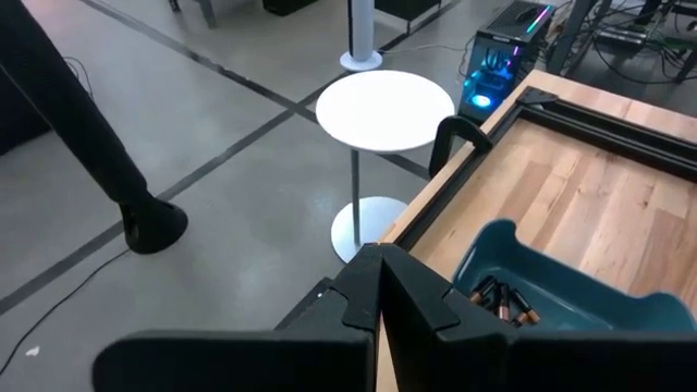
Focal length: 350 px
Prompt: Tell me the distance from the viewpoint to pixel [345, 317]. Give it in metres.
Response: 0.06

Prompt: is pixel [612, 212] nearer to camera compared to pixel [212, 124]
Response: Yes

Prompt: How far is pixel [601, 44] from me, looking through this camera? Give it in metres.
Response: 2.33

